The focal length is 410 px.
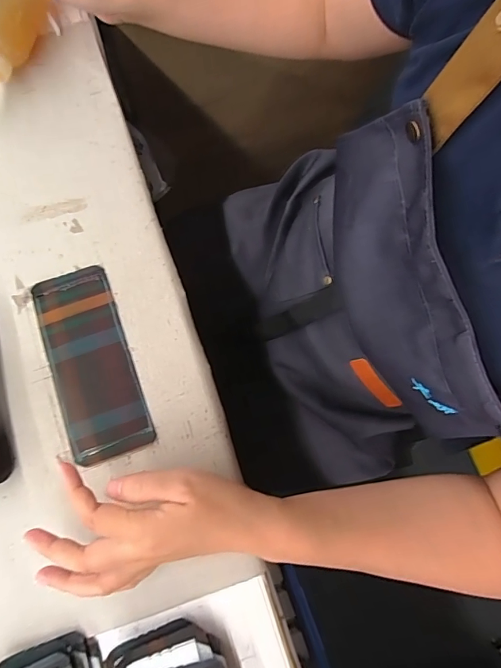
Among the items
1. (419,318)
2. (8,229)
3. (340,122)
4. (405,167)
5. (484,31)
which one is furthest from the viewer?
(340,122)

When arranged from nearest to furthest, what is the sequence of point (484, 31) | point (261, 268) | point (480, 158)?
1. point (484, 31)
2. point (480, 158)
3. point (261, 268)

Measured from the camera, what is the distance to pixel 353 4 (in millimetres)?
349

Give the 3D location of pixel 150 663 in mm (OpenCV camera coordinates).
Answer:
(-76, 234, 318)

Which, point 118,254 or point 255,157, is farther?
point 255,157

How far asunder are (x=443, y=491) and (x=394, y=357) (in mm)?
116

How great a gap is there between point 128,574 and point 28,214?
314 millimetres

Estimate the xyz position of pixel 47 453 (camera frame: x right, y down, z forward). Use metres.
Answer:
(-0.176, 0.100, 0.340)

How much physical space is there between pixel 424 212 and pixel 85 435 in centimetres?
30.4

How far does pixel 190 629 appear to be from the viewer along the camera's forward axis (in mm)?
331

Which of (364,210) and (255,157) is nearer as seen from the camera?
(364,210)

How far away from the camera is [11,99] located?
354 mm

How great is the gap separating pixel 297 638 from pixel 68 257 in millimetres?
889

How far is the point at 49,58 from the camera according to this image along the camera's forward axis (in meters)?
0.364

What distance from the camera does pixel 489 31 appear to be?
0.707ft

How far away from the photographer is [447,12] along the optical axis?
23.4 cm

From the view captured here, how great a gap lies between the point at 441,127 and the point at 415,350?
0.153 meters

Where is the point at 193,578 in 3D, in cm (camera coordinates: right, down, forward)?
(-5.1, 19.3, 35.4)

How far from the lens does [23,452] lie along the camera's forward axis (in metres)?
0.336

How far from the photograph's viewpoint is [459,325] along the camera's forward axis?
0.280 meters

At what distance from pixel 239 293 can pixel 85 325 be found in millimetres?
227

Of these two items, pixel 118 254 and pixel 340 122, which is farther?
pixel 340 122

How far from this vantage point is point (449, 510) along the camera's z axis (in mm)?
363
